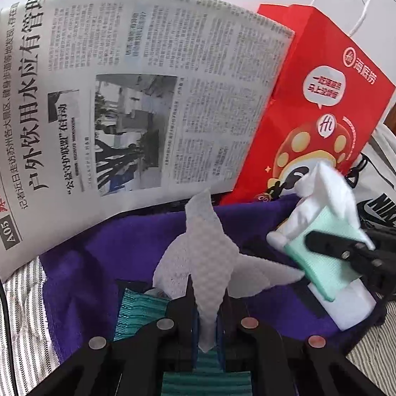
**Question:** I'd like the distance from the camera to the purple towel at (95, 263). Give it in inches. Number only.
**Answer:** 7.1

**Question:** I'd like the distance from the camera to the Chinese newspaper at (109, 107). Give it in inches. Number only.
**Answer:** 5.7

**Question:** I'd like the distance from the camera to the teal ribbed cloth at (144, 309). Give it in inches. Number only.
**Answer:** 5.2

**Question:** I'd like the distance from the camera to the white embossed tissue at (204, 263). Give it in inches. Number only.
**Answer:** 3.8

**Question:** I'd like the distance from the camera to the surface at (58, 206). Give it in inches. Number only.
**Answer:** 5.7

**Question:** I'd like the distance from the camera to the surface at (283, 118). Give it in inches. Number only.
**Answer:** 8.2

